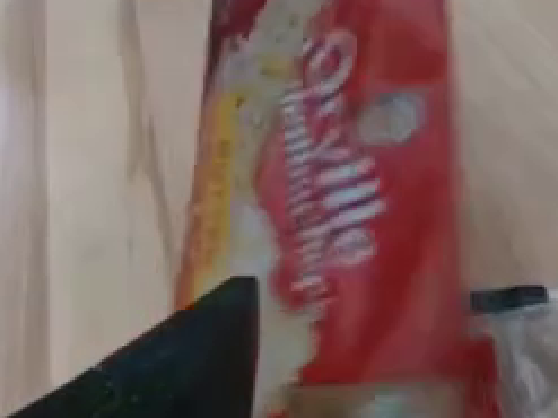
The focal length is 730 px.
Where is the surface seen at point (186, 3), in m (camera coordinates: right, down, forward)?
(-0.040, -0.090, 0.320)

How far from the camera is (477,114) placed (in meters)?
0.218

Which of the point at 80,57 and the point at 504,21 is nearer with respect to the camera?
the point at 504,21

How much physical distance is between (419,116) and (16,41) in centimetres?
28.0

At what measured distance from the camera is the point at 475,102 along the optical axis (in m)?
0.221

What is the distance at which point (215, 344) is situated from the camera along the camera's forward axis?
0.083m

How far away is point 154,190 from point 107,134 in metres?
0.044

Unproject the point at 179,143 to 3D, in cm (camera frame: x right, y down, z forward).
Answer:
(-3.5, -2.4, 26.7)

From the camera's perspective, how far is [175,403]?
0.231ft

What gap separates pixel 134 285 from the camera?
235 mm

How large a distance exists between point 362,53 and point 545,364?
0.078 metres

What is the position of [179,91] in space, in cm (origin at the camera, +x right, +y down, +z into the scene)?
(-3.8, -4.5, 28.5)

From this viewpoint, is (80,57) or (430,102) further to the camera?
(80,57)

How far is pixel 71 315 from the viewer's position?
0.784 ft

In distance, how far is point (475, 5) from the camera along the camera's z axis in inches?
9.70

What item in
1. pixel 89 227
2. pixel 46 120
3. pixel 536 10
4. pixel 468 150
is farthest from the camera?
pixel 46 120

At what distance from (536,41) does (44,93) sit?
20.7cm

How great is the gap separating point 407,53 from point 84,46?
22.7 cm

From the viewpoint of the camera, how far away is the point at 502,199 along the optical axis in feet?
0.647

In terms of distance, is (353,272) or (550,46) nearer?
(353,272)

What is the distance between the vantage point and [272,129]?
0.518 feet

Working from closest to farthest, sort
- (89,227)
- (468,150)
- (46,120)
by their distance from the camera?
(468,150) → (89,227) → (46,120)
